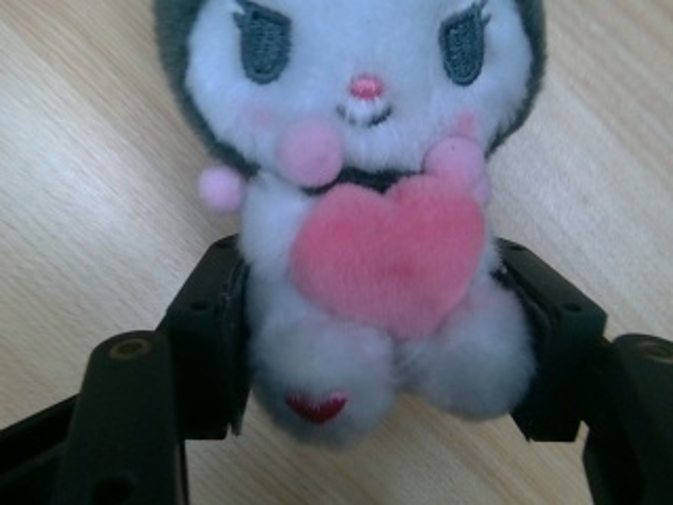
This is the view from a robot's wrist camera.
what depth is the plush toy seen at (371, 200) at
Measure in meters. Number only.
0.067

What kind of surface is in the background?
It is a light surface with a wood-grain pattern.

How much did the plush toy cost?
Can't tell from the photo.

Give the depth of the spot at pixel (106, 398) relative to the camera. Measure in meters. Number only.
0.057

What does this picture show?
A black gripper holds a white and dark grey plush toy with a pink heart on its front, above a light wood-grain surface.

